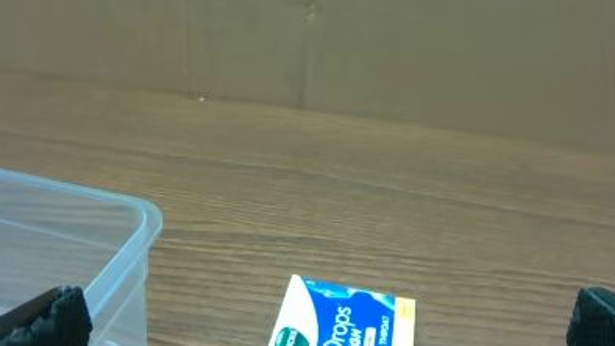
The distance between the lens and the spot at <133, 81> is twenty-six inches.
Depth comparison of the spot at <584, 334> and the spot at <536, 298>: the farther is the spot at <536, 298>.
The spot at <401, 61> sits twenty-three inches from the camera.
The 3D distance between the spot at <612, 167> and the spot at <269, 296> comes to seventeen inches.
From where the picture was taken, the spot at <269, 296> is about fourteen inches away.
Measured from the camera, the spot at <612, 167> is twenty-two inches away.
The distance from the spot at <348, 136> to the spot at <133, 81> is twelve inches.
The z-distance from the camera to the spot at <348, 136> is twenty-three inches.
